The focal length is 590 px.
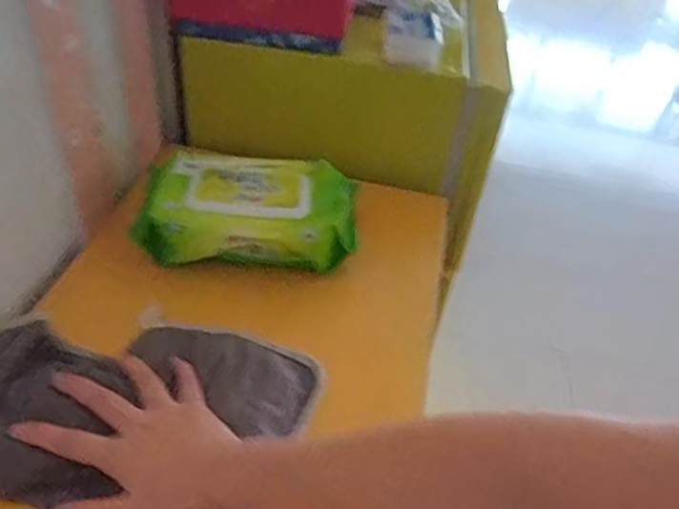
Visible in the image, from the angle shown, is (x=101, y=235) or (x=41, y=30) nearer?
(x=41, y=30)

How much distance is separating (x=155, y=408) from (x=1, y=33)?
300 millimetres

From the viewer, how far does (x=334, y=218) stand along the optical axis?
566 mm

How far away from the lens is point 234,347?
496 mm

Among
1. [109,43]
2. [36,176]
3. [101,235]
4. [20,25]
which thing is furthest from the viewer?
[101,235]

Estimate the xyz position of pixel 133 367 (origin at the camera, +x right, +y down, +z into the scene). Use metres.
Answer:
(-0.158, 0.087, 0.453)

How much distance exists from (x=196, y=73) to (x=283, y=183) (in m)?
0.219

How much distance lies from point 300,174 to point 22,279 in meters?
0.272

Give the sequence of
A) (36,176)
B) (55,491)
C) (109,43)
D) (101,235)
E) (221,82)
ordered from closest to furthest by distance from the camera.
1. (55,491)
2. (36,176)
3. (109,43)
4. (101,235)
5. (221,82)

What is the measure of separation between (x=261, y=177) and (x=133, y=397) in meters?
0.255

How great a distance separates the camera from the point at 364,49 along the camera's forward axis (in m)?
0.793

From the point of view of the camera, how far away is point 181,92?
28.81 inches

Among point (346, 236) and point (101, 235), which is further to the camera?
point (101, 235)

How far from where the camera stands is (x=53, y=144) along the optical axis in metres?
0.516

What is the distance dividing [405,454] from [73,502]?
233 millimetres

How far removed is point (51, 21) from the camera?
0.472m

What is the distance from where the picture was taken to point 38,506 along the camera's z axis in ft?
1.285

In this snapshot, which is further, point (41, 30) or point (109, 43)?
point (109, 43)

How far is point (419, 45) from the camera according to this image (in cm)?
68.5

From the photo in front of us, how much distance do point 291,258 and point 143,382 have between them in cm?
18.7

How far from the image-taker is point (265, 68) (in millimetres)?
693

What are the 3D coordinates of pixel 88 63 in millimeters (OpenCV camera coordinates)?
(-228, -174, 534)

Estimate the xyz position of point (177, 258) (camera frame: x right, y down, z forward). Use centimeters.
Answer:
(-15.7, 0.4, 57.3)
